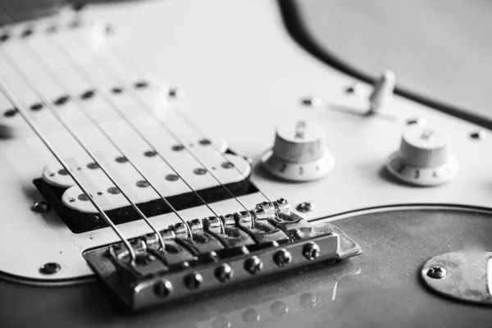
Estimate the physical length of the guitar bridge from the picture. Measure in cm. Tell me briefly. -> Around 7.1 centimetres, longest side.
